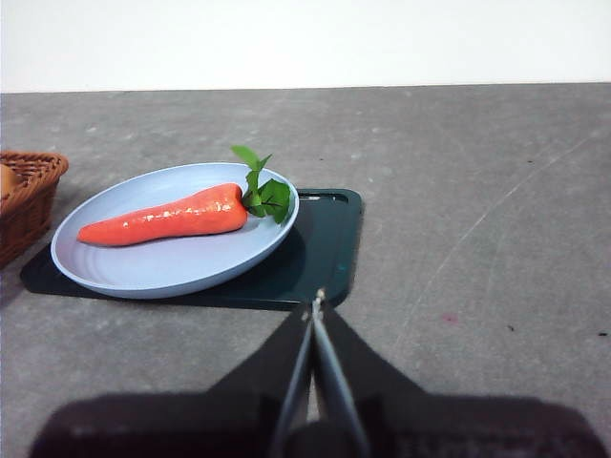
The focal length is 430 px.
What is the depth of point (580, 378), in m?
0.244
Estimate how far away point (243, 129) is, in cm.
62.1
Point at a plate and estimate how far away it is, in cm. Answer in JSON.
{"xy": [166, 267], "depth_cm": 34.4}
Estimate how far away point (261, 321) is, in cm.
30.0
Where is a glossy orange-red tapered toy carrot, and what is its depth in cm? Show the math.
Location: (213, 210)
Edges: (93, 243), (242, 203)
Apparent span = √((242 − 93)² + (243 − 203)²) = 154 px
Actual span ≈ 12.9 cm
Distance = focal length × actual span / apparent span = 430 × 12.9 / 154 = 36.0 cm
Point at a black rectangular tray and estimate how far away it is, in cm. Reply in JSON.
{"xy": [315, 258], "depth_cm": 34.8}
